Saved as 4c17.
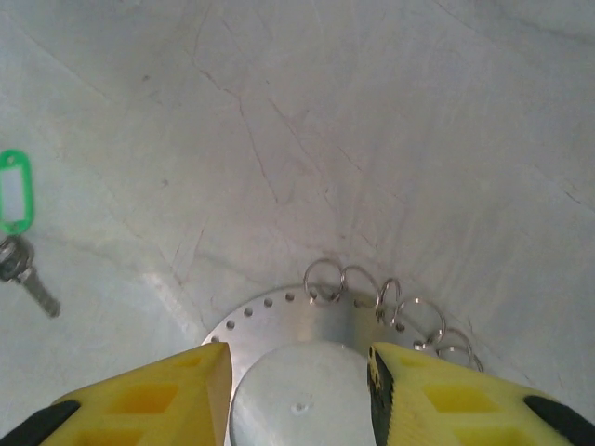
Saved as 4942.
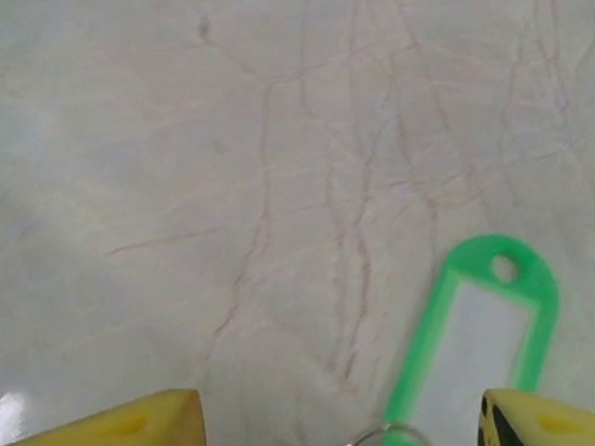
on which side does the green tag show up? Right.
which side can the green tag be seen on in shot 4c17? Left.
